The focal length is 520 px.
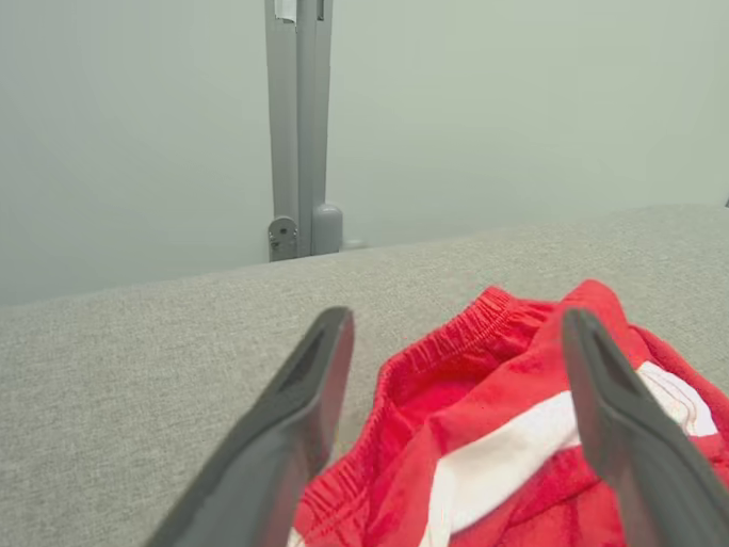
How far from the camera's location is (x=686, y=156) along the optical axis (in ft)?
2.701

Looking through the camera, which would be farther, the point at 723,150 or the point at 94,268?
the point at 723,150

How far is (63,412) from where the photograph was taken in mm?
234

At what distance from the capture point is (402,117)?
0.604 m

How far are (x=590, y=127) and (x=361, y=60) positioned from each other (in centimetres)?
36.0

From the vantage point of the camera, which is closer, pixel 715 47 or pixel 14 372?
pixel 14 372

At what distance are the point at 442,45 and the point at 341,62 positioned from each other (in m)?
0.116

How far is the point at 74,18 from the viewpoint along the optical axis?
0.448 m

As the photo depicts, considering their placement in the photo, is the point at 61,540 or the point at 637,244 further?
the point at 637,244

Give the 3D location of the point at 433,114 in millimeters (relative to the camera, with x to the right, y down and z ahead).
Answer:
(82, -187, 616)

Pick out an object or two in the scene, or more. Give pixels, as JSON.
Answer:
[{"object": "garment", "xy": [495, 515]}]

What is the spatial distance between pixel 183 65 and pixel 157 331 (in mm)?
308

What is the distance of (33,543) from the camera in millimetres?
188

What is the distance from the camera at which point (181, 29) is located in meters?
0.478

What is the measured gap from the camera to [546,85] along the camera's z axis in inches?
25.62

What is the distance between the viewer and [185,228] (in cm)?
57.8

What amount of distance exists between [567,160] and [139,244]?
56.5cm

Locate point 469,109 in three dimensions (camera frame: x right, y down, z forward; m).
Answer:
(0.128, -0.199, 0.629)
